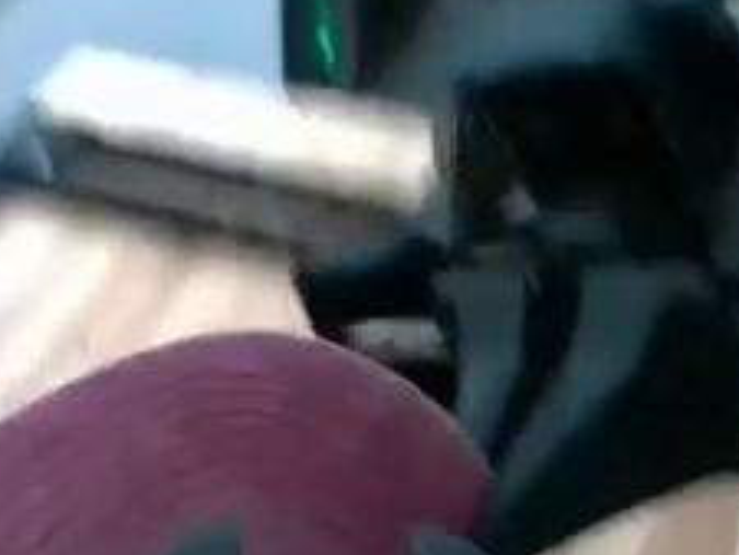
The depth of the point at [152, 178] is 783 millimetres.
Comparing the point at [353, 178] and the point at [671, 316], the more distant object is the point at [353, 178].
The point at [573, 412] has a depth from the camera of 248 millimetres.
